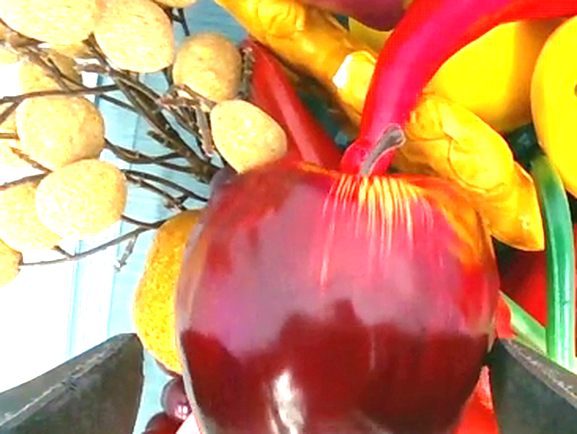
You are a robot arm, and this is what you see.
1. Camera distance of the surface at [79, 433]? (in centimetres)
10.9
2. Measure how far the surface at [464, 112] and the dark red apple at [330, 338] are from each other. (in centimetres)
8.2
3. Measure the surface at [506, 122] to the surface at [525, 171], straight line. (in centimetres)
2.2
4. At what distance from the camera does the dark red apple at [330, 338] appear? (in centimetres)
11.2
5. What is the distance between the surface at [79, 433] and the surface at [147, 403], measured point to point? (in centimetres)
17.0
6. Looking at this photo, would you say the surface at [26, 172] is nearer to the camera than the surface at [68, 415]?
no
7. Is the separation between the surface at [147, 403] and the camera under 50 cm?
yes
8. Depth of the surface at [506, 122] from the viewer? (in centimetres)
19.9
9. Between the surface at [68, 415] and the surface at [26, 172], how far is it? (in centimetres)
20.8
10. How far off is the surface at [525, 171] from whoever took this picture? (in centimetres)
18.4
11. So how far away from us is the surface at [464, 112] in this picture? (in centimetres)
16.4
